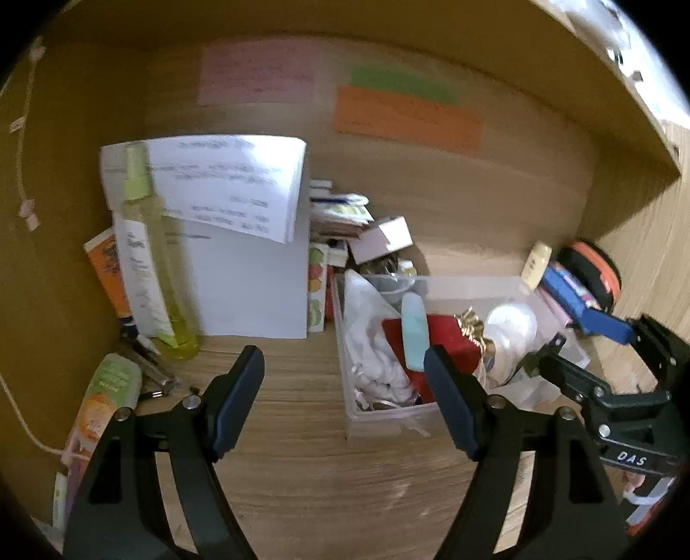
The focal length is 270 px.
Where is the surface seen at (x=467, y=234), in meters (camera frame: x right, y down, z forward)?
(0.195, -0.070, 0.385)

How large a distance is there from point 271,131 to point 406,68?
0.192m

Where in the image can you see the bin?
(388, 414)

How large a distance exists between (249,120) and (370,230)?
0.688ft

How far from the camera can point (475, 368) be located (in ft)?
0.588

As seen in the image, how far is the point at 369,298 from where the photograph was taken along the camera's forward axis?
214 mm

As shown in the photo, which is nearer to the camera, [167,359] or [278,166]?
[278,166]

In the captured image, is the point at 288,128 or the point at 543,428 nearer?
the point at 543,428

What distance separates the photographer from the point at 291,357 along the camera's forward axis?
26.7 centimetres

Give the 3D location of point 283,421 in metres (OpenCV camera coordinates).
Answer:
(-0.053, 0.124, 0.202)

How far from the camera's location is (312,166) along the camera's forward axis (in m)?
0.319

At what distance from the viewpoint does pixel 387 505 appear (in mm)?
144

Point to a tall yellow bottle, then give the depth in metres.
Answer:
(151, 276), 0.198 metres

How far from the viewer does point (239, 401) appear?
8.1 centimetres

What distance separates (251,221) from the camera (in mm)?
185

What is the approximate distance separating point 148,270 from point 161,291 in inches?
0.92

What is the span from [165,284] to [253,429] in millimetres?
156

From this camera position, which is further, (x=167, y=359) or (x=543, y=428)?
(x=167, y=359)

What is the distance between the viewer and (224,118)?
26.9cm
